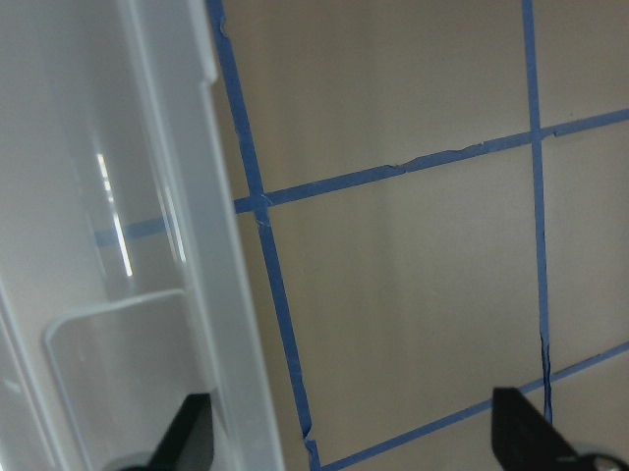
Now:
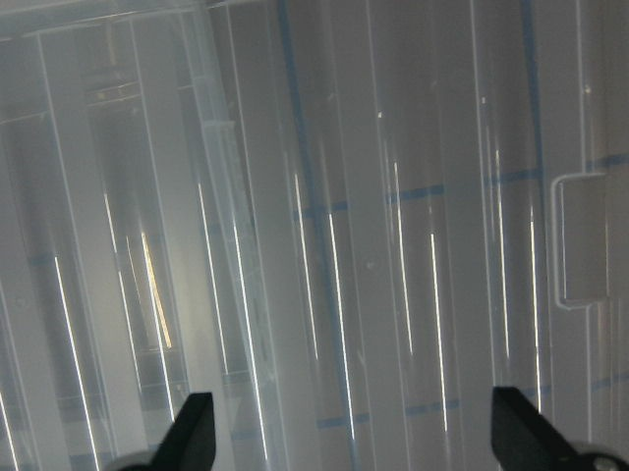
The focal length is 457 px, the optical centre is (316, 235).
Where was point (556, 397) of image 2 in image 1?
out of view
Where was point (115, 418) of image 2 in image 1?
out of view
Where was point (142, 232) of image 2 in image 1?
out of view
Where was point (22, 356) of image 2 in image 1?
out of view
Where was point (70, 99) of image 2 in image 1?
out of view
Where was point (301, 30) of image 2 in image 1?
out of view
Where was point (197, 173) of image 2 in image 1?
out of view
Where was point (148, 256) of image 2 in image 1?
out of view
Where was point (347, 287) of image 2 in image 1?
out of view
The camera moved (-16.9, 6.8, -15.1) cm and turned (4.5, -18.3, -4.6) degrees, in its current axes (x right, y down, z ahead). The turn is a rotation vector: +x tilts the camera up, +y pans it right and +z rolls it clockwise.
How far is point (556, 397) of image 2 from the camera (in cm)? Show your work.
In image 1: out of view, so can't triangulate
Depth by eye ≈ 50.9 cm
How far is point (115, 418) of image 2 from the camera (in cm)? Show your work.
In image 1: out of view, so can't triangulate
Depth by eye ≈ 51.3 cm
